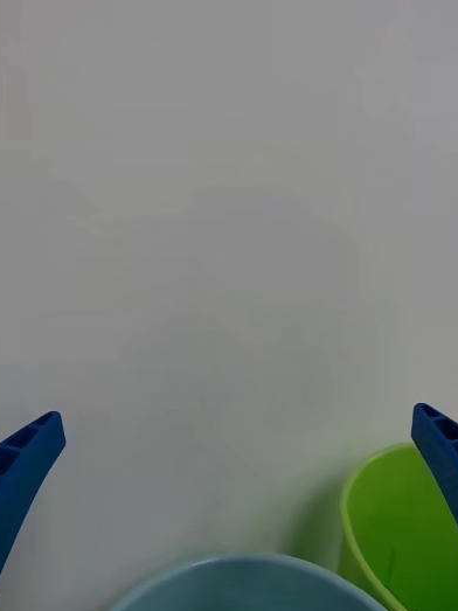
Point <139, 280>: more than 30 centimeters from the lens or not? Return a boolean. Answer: False
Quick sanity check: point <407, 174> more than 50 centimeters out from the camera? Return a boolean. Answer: False
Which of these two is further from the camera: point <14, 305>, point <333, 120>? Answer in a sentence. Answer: Point <333, 120> is further.
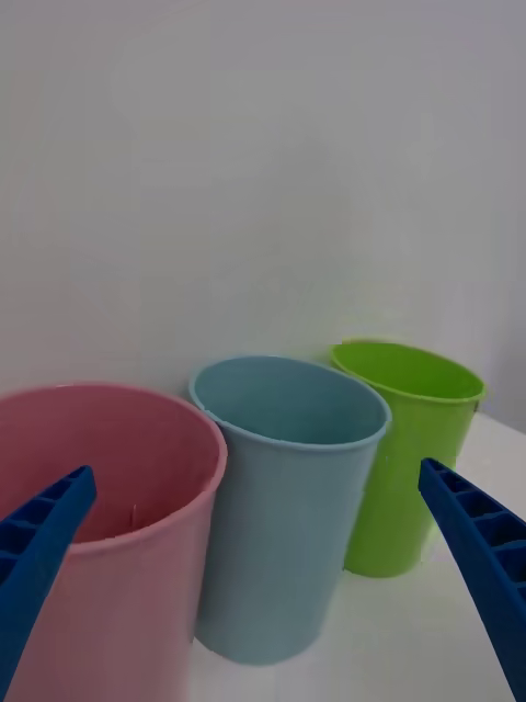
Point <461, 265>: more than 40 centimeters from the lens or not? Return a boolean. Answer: True
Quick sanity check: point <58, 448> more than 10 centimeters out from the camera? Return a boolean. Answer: True
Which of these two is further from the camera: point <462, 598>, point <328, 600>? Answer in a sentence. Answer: Point <462, 598> is further.
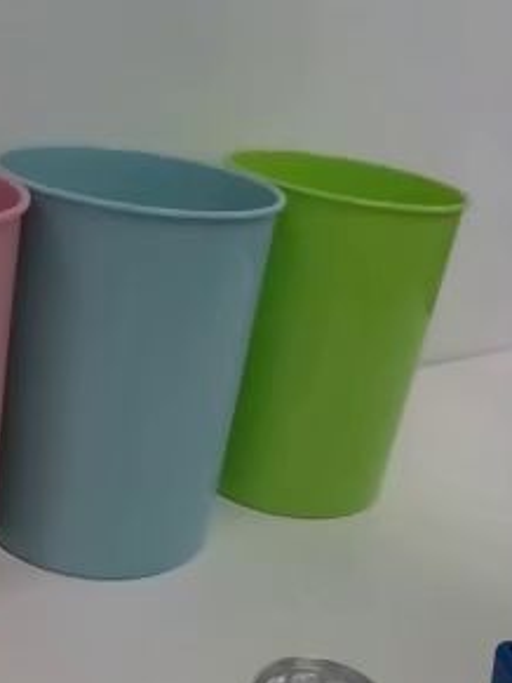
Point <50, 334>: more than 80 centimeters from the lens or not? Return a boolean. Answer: False
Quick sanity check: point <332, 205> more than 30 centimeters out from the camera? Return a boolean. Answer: True
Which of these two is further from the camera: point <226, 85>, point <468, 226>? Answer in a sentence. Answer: Point <468, 226> is further.
